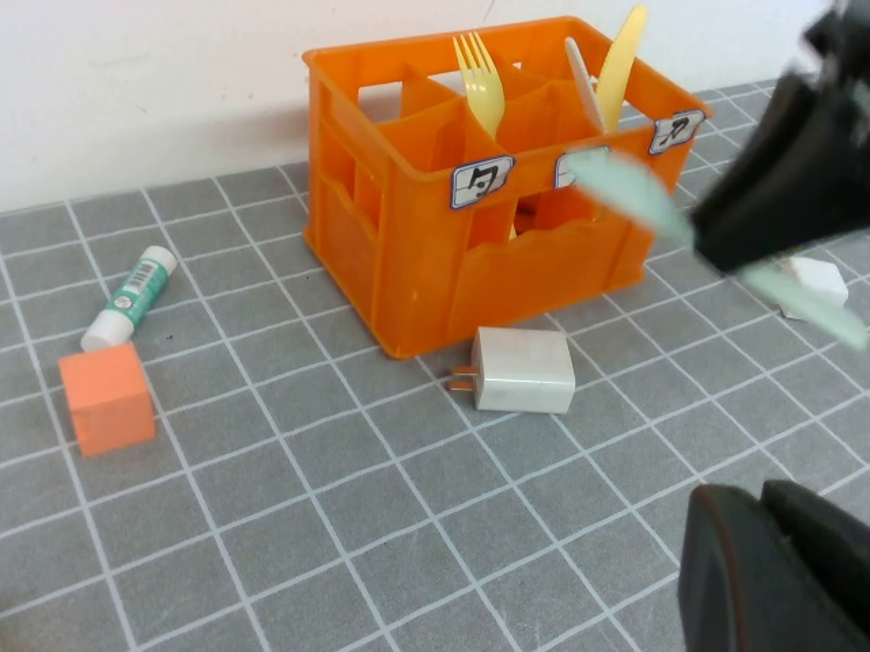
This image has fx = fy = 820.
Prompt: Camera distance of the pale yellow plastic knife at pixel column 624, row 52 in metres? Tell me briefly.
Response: It's roughly 0.491 m from the lens.

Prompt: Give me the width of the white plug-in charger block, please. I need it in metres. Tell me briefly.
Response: Around 0.070 m, I'd say.

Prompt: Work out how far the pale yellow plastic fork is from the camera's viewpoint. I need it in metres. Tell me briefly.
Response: About 0.492 m.

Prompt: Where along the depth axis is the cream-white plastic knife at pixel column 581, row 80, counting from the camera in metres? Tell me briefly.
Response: It's about 0.486 m away.

